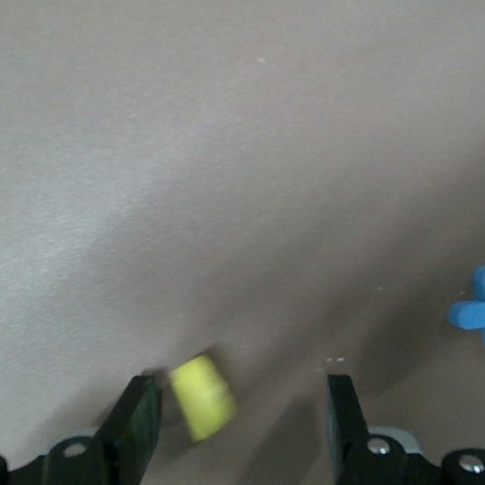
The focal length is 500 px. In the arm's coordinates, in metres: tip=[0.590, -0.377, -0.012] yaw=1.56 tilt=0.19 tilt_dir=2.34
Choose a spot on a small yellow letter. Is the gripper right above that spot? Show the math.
Small yellow letter: at (201, 396)
Going straight down, the gripper lands at: (240, 400)
Offset right in the picture ≈ -0.013 m
Offset up in the picture ≈ 0.005 m
Picture right, in the arm's axes = (cos(yaw), sin(yaw)) = (cos(1.56), sin(1.56)) = (0.011, 1.000)
Picture up, in the arm's axes = (-sin(yaw), cos(yaw)) = (-1.000, 0.011)
Move = offset right × picture right + offset up × picture up = -0.013 × (0.011, 1.000) + 0.005 × (-1.000, 0.011) = (-0.005, -0.013) m
New position = tip + move = (0.590, -0.377) + (-0.005, -0.013) = (0.585, -0.390) m
Distance to move = √((-0.005)² + (-0.013)²) = 0.014 m
Lined up (within 0.02 m)? 0.014 < 0.02, so yes
